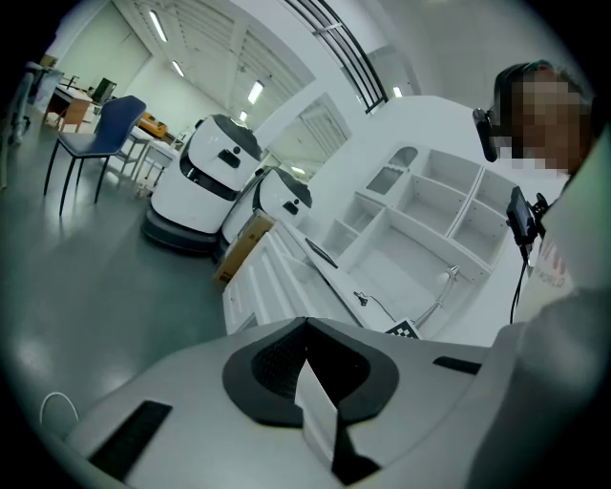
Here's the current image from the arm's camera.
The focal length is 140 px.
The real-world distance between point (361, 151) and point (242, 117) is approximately 504.9 cm.
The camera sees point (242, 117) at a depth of 387.9 cm.
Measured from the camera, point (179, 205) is 78.9 cm away.
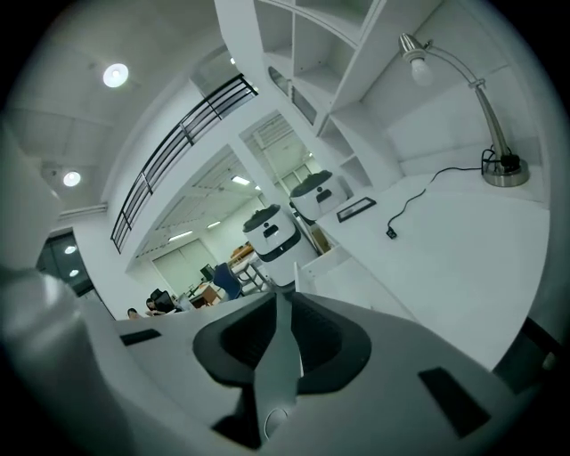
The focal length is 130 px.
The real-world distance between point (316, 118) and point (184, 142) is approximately 273.2 cm.
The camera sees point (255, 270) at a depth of 249.0 cm.
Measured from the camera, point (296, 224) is 154.6 cm away.
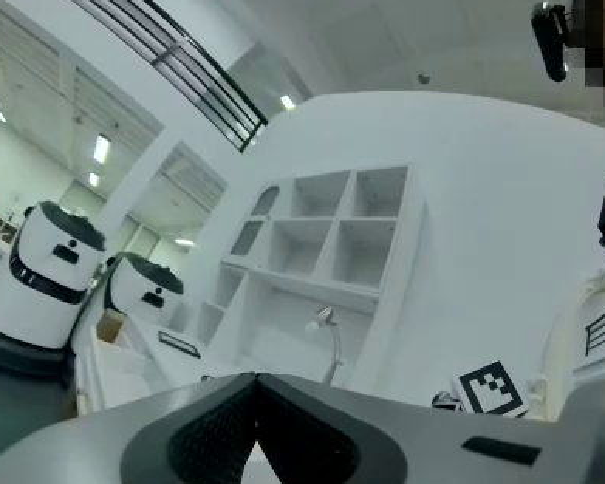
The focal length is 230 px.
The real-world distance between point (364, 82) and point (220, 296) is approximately 480.1 cm.
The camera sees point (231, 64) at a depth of 292.2 cm.
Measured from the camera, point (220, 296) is 132.1 cm away.
